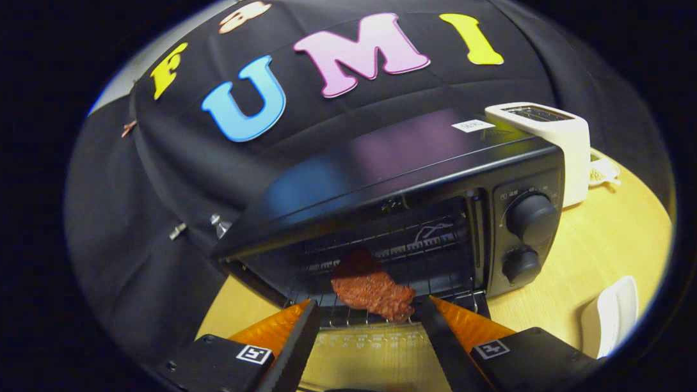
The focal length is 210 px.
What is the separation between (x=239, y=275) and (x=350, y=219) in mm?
181

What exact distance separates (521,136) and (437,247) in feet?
0.636

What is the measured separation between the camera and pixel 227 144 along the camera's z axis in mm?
663

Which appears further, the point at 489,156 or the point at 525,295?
the point at 525,295

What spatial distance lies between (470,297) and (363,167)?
0.593 feet

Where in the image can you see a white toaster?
[550, 139]

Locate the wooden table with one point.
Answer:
(597, 248)

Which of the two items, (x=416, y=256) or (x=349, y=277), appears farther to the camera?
(x=416, y=256)

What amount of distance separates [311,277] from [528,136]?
13.50 inches

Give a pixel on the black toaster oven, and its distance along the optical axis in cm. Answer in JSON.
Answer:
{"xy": [399, 164], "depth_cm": 14.3}

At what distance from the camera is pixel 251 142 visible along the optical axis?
2.188 ft

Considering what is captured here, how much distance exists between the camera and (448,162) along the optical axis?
0.114 m

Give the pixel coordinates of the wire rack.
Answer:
(361,316)

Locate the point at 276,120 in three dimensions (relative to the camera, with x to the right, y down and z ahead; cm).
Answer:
(-24.1, -29.2, 63.0)

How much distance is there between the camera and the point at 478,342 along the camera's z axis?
58 mm

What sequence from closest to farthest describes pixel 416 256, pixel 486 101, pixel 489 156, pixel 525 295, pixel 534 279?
pixel 489 156 < pixel 534 279 < pixel 525 295 < pixel 416 256 < pixel 486 101

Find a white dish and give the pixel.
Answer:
(613, 314)

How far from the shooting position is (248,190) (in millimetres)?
737

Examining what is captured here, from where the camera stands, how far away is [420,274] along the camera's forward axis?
0.235 meters

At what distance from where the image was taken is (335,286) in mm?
204

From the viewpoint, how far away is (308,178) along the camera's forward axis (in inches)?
9.13

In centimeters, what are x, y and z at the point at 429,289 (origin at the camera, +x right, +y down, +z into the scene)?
(9.3, 12.2, 20.6)
